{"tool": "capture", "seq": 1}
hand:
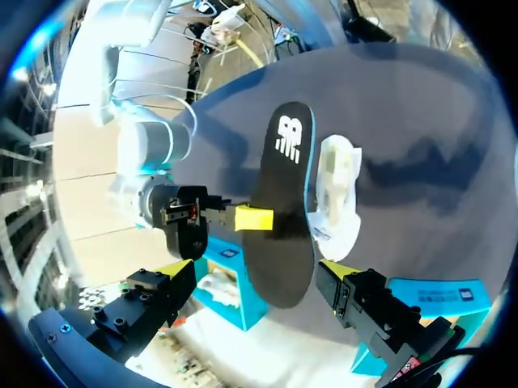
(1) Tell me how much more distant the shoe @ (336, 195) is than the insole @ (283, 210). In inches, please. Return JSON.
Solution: {"answer_in": 4.9}
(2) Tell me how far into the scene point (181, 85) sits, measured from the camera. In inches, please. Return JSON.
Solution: {"answer_in": 72.9}
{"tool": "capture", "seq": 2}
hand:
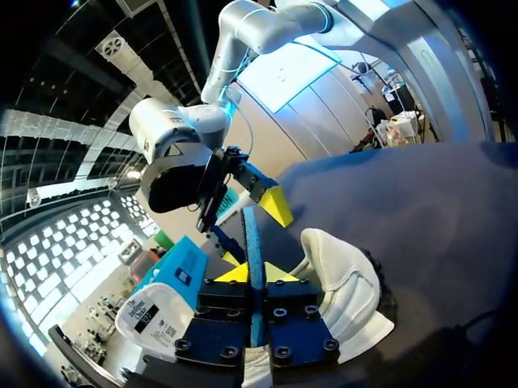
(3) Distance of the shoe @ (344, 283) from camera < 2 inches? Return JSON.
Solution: {"answer": false}
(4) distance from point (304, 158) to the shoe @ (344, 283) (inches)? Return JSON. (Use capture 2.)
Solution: {"answer_in": 87.9}
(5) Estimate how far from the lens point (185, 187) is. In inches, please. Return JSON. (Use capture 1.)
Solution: {"answer_in": 8.3}
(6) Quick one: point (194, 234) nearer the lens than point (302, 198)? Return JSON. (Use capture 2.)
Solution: {"answer": false}
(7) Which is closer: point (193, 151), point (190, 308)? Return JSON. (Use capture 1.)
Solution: {"answer": "point (193, 151)"}
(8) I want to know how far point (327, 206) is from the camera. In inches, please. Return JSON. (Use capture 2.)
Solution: {"answer_in": 14.2}
